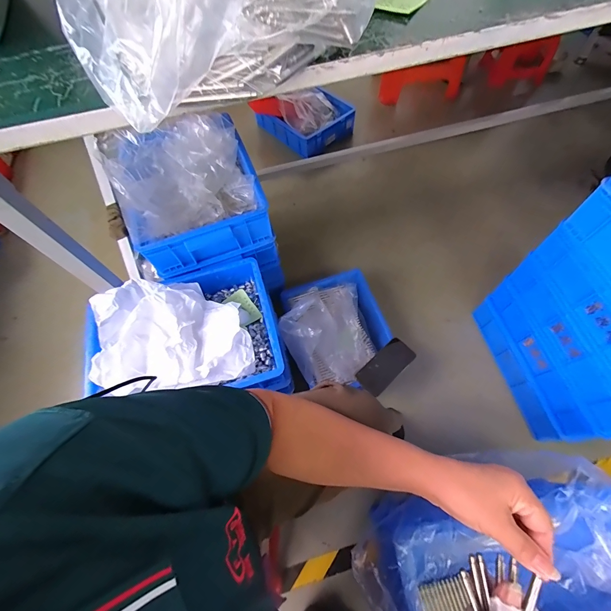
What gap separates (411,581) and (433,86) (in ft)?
5.812

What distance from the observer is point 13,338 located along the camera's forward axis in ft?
3.426

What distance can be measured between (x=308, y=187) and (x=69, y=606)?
126.5 centimetres

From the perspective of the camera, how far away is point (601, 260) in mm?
541

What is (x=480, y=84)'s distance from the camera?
1.609 metres

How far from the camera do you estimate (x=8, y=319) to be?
1.046m

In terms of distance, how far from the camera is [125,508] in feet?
0.491

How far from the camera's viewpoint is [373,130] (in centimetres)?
153.4

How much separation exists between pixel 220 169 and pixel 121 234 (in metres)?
0.337

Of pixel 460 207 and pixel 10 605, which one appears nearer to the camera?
pixel 10 605

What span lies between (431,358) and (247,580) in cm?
89.2

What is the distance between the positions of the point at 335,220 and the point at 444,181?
465mm

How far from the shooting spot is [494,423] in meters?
0.842

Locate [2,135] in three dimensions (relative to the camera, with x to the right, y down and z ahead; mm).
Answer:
(-277, -156, 270)

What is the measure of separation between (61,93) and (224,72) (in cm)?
17.8

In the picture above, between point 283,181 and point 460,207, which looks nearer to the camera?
point 460,207

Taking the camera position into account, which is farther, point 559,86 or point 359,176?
point 559,86

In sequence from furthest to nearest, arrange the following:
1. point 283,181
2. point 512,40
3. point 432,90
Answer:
point 432,90
point 283,181
point 512,40

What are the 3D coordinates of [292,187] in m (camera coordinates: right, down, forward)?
(-0.053, -0.483, 1.206)

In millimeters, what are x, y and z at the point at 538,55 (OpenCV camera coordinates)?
(1070, -1149, 1355)

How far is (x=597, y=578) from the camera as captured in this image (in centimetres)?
51.7

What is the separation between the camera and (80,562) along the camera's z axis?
0.130 meters

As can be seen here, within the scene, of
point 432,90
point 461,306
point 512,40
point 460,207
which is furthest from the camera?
point 432,90
